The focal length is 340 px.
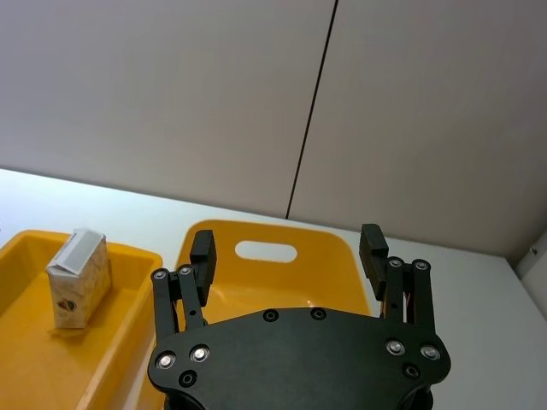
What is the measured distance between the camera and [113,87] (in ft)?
1.661

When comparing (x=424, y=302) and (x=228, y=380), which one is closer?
(x=228, y=380)

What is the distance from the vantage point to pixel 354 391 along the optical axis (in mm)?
95

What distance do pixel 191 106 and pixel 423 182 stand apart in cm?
38.8

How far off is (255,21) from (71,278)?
0.360 meters

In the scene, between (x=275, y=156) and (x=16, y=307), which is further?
(x=275, y=156)

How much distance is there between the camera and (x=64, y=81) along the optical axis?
50.9 cm

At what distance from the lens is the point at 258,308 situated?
1.522 ft

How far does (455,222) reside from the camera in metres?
0.585

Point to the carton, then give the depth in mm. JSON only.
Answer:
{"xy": [79, 280], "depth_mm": 335}

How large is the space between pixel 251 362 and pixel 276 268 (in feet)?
1.186

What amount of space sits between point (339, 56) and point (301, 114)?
97 millimetres

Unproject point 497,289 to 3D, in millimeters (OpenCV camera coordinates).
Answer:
(381, 145, 568)

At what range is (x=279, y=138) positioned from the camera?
1.736ft

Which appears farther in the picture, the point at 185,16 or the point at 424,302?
the point at 185,16

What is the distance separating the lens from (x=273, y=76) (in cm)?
46.8

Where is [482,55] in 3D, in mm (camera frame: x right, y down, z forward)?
(258, -185, 412)

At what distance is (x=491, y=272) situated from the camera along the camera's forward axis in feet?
1.954
